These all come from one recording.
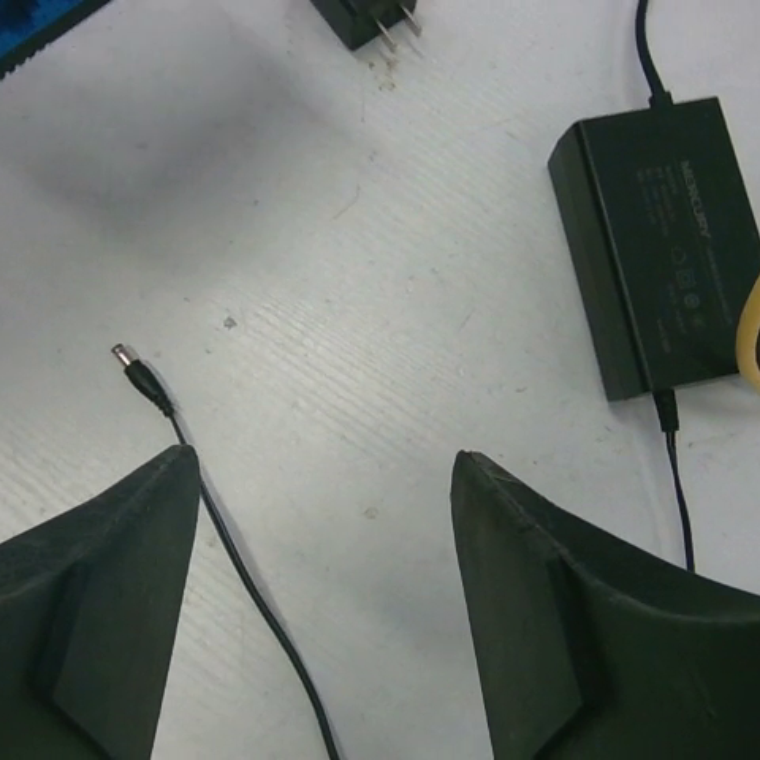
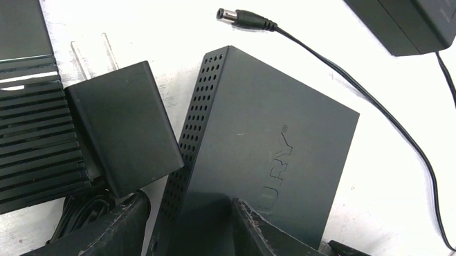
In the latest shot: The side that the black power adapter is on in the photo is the left.
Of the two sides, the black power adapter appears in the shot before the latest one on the right.
